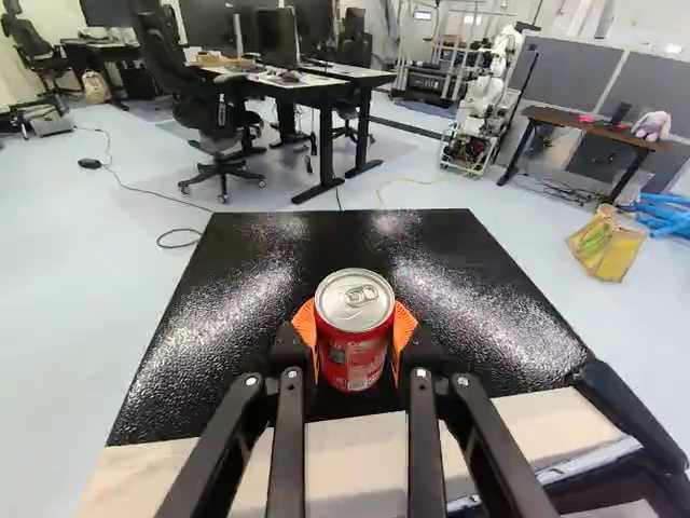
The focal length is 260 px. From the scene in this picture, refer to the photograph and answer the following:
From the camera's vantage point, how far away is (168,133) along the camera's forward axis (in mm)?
2975

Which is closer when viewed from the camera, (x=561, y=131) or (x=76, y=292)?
(x=76, y=292)

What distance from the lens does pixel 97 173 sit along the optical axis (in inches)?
84.80

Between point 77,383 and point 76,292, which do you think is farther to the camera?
point 76,292

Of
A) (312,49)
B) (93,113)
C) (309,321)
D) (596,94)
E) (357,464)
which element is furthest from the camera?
(93,113)

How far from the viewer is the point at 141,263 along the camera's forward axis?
1.411 metres

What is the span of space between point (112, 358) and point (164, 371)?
114.6cm

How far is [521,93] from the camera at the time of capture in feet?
7.976

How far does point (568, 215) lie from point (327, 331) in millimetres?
2876

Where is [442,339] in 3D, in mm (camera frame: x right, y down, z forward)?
(97, 78, 287)

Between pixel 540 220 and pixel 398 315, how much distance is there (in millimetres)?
2531

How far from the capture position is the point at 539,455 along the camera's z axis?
207 millimetres

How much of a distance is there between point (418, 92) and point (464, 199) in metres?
4.186

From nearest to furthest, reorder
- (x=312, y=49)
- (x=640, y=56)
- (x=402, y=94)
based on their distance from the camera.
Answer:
1. (x=312, y=49)
2. (x=640, y=56)
3. (x=402, y=94)

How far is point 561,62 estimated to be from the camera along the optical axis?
7.688 feet

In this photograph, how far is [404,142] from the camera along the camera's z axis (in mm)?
3380

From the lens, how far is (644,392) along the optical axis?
1.090m

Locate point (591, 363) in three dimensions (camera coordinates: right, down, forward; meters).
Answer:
(0.243, 0.097, 0.261)

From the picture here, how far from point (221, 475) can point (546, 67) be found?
11.831ft

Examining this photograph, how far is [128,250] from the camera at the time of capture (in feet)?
4.856

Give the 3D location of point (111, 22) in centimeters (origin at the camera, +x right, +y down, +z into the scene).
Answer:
(-283.6, -287.1, 281.2)

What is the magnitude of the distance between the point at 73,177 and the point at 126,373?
2171 millimetres

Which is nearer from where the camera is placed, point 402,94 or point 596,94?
point 596,94
